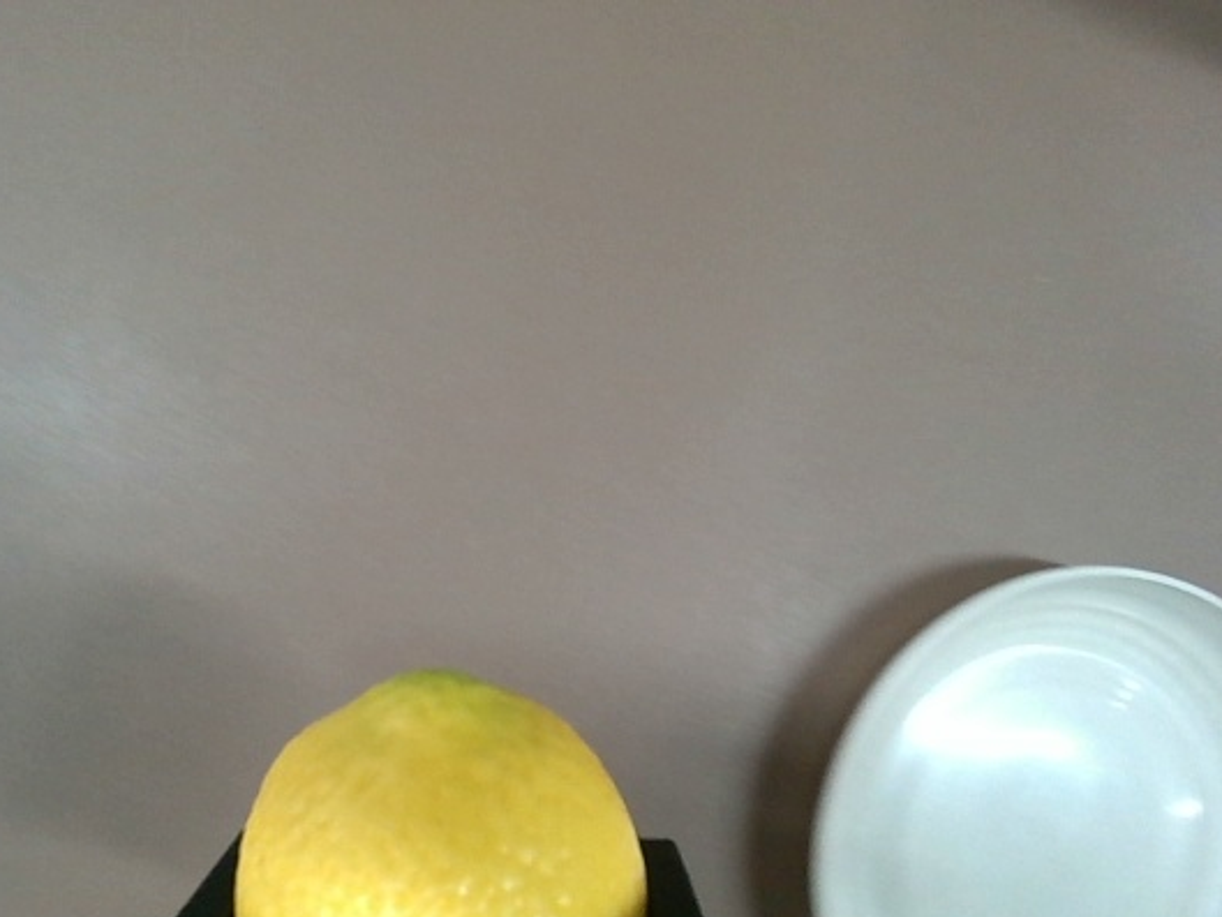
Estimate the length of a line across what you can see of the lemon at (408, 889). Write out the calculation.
True span ≈ 5.7 cm
Edge pixels: (236, 889), (643, 889)
Span in the image = 643 - 236 = 407 px
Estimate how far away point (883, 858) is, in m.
0.300
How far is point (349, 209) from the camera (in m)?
0.285
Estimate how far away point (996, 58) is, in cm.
31.6
